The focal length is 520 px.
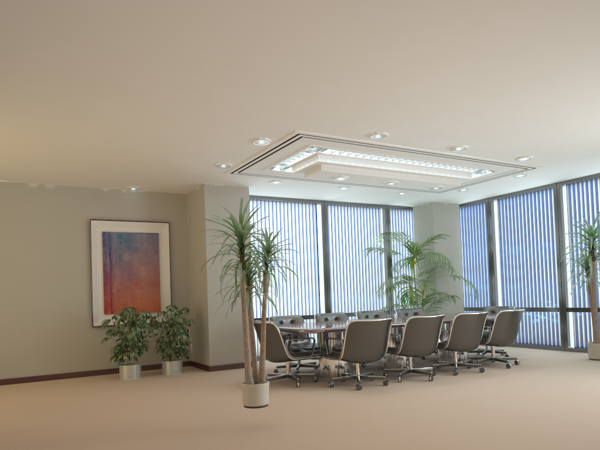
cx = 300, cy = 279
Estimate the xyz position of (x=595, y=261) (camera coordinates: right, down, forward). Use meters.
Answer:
(4.57, -0.29, 8.01)

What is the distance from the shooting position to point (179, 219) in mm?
9099

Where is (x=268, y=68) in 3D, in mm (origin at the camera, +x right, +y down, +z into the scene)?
(-257, -1738, 4241)

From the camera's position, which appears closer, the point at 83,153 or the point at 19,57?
the point at 19,57

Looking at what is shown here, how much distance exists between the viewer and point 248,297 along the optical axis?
4.49 m

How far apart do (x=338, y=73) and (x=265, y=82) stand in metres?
0.65

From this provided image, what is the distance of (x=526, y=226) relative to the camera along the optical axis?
10058 mm

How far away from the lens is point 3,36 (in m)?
3.58

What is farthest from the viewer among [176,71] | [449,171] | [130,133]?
[449,171]

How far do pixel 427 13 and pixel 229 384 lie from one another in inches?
200

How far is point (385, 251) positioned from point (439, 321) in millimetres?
4500

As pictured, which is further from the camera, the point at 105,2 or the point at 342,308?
the point at 342,308

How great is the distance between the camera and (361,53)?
4.03 m

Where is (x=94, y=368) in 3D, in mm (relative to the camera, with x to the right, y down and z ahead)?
(-3308, 1427, 8299)

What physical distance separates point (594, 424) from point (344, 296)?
6552mm

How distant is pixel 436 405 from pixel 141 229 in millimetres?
5758

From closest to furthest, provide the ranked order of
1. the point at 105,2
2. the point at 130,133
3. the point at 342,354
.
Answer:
the point at 105,2
the point at 130,133
the point at 342,354

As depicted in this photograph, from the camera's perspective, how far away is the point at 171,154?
21.8 feet

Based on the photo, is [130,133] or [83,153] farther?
[83,153]

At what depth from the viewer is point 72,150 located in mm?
6338

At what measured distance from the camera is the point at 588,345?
8.10 meters

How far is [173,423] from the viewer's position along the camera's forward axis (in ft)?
16.0

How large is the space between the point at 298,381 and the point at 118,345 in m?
3.03
